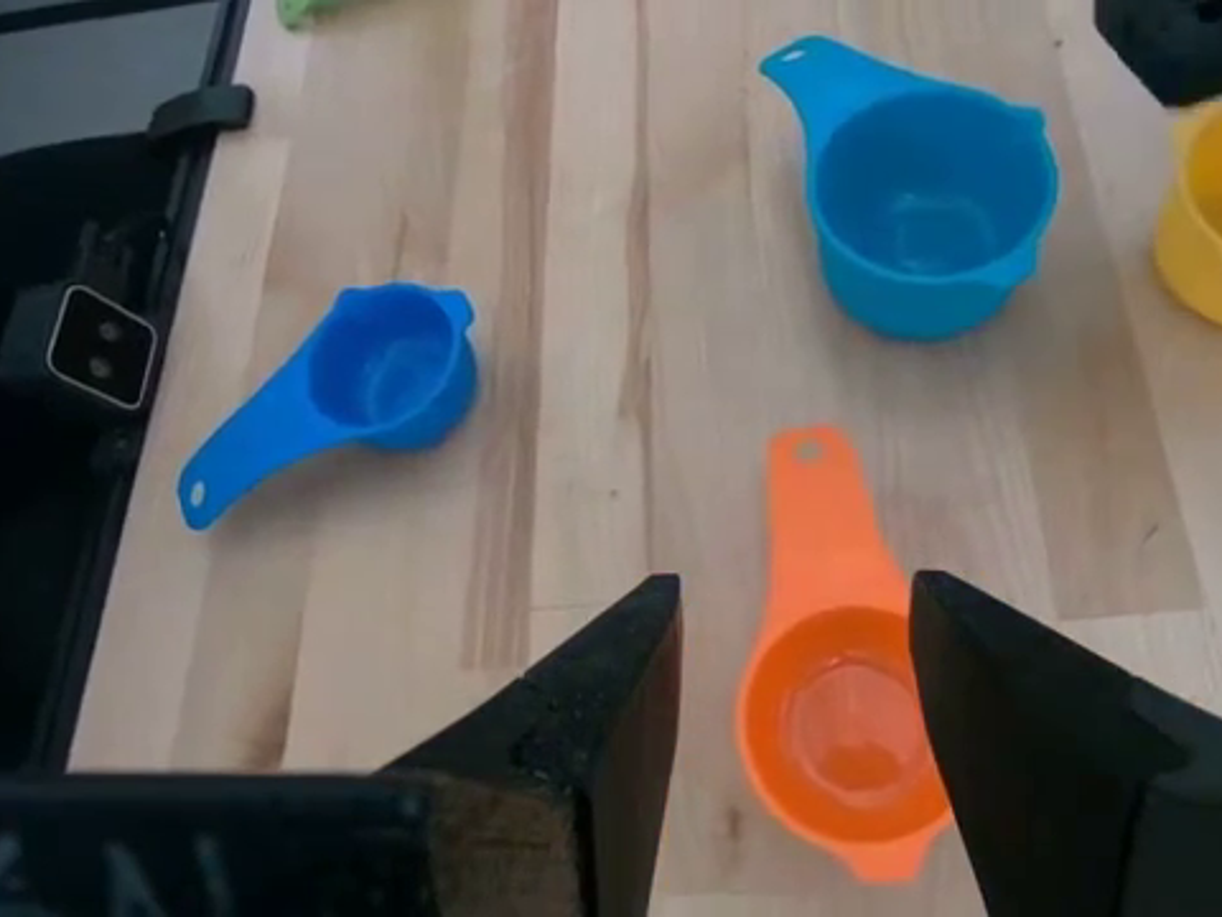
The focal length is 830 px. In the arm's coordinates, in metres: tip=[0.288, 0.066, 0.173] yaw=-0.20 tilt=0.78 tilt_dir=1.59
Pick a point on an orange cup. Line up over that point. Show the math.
Orange cup: pixel (843, 701)
Going straight down, the gripper lands at: (855, 723)
Gap right in the picture ~ -0.003 m
Gap up in the picture ~ 0.006 m
Picture right, in the arm's axes = (cos(yaw), sin(yaw)) = (cos(-0.20), sin(-0.20)) = (0.980, -0.199)
Picture up, in the arm's axes = (-sin(yaw), cos(yaw)) = (0.199, 0.980)
Move = gap right * picture right + gap up * picture up = -0.003 * (0.980, -0.199) + 0.006 * (0.199, 0.980) = (-0.002, 0.006) m
Target = tip + move = (0.288, 0.066) + (-0.002, 0.006) = (0.286, 0.072) m
Distance to move = sqrt((-0.002)**2 + 0.006**2) = 0.006 m
Already lined up (within 0.02 m)? 0.006 < 0.02, so yes
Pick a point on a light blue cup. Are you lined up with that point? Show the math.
Light blue cup: pixel (925, 205)
Going straight down, the gripper lands at: (855, 723)
Gap right in the picture ~ 0.039 m
Gap up in the picture ~ 0.198 m
Picture right, in the arm's axes = (cos(yaw), sin(yaw)) = (cos(-0.20), sin(-0.20)) = (0.980, -0.199)
Picture up, in the arm's axes = (-sin(yaw), cos(yaw)) = (0.199, 0.980)
Move = gap right * picture right + gap up * picture up = 0.039 * (0.980, -0.199) + 0.198 * (0.199, 0.980) = (0.078, 0.186) m
Target = tip + move = (0.288, 0.066) + (0.078, 0.186) = (0.366, 0.252) m
Distance to move = sqrt(0.078**2 + 0.186**2) = 0.202 m
Lined up (within 0.02 m)? 0.202 >= 0.02, so no
